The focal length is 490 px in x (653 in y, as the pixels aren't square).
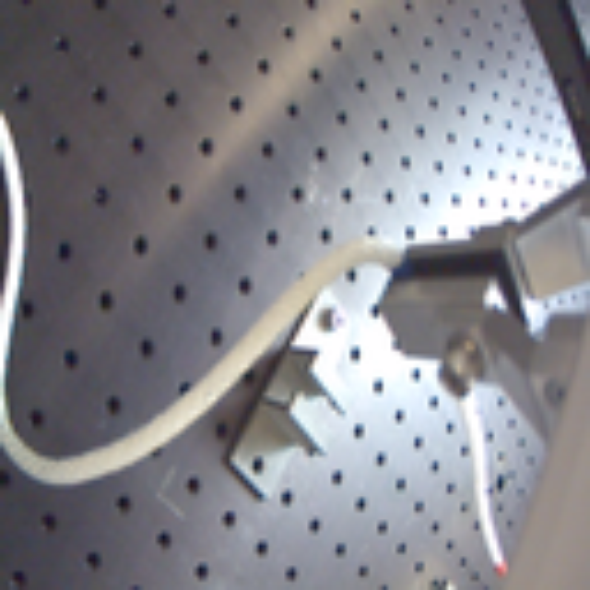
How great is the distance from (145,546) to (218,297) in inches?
3.52

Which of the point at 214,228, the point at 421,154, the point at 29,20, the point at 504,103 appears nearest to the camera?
the point at 29,20

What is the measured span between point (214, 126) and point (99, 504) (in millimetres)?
134

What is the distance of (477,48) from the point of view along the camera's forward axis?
0.329 meters

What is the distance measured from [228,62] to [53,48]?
0.266ft

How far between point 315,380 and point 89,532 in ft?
0.362

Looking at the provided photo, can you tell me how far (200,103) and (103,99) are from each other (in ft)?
0.144

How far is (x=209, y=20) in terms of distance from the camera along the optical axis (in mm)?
210

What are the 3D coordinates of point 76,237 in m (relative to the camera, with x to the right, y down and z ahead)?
(-0.088, -0.018, 0.178)

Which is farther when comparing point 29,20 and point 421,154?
point 421,154

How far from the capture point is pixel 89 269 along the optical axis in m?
0.181

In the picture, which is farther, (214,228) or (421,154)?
(421,154)

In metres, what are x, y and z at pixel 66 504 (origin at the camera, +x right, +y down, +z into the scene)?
(-0.094, 0.063, 0.174)

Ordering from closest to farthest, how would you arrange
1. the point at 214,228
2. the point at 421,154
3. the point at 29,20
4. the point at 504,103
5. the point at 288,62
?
the point at 29,20 < the point at 214,228 < the point at 288,62 < the point at 421,154 < the point at 504,103

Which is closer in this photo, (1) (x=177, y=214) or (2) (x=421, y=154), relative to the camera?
(1) (x=177, y=214)

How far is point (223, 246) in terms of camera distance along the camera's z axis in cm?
21.5

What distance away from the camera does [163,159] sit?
0.652 ft

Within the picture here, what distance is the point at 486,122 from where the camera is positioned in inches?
13.30

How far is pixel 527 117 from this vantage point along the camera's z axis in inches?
14.61

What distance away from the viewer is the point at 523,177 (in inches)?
14.28

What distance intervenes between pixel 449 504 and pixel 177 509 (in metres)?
0.192

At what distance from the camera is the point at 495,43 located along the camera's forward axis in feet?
1.130

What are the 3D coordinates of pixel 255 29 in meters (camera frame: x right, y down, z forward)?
(-0.021, -0.099, 0.224)
